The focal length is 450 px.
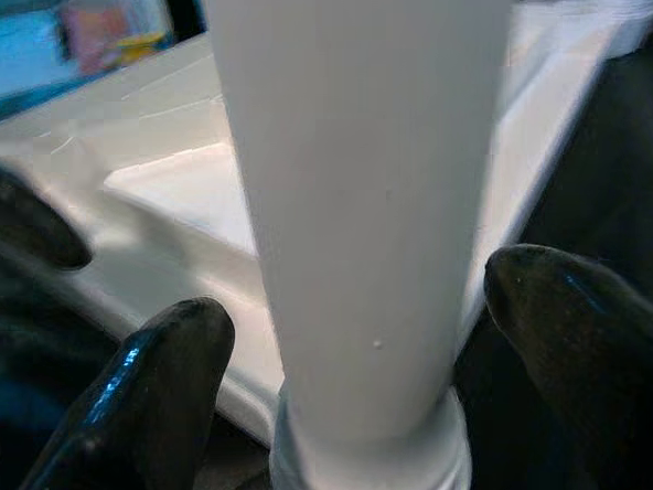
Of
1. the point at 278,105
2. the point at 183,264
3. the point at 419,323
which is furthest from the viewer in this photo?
the point at 183,264

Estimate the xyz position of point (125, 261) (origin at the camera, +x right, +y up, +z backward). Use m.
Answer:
(-0.095, -0.008, -0.207)

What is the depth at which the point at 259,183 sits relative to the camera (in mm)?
67

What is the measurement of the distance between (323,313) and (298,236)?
0.051 feet

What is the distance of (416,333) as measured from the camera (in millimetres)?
83

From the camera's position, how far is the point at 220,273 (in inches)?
7.83

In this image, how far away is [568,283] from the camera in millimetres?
78

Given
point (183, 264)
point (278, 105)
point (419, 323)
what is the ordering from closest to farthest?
point (278, 105)
point (419, 323)
point (183, 264)

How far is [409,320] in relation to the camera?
8.0cm

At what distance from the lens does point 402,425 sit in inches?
3.63

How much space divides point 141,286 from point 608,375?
0.177 meters

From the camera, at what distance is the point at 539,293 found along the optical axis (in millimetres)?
84

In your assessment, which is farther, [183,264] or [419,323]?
[183,264]

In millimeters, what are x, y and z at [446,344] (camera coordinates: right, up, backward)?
(25, -21, -93)

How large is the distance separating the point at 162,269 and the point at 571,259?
0.170m

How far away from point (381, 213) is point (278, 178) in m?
0.016

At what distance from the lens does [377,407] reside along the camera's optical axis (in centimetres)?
8.8

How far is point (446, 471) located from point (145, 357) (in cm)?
7.4

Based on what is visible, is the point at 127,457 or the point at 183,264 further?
the point at 183,264

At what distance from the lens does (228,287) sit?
0.193 metres

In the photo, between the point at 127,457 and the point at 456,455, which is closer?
the point at 127,457

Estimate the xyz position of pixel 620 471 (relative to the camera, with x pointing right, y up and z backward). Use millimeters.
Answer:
(41, -32, -64)

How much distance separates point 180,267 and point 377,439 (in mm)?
142
